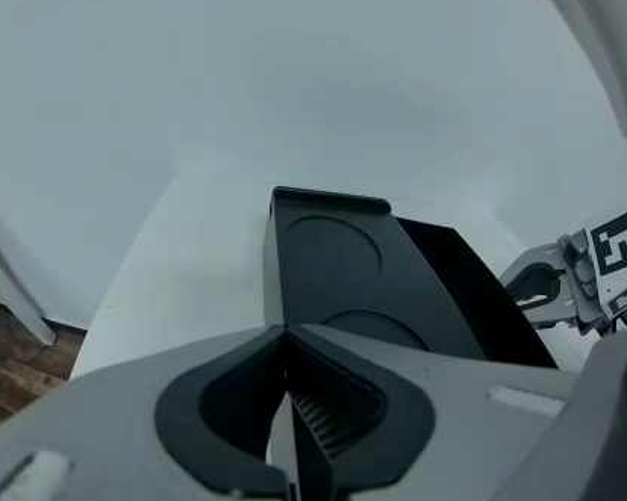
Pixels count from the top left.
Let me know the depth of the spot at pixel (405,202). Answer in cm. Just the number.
45.0
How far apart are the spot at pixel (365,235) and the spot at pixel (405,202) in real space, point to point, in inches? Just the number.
11.3
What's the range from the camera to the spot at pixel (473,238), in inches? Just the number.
17.2
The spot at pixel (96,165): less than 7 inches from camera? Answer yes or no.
no
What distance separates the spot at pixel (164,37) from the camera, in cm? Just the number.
17.7
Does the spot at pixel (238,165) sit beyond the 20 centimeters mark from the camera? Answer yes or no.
yes
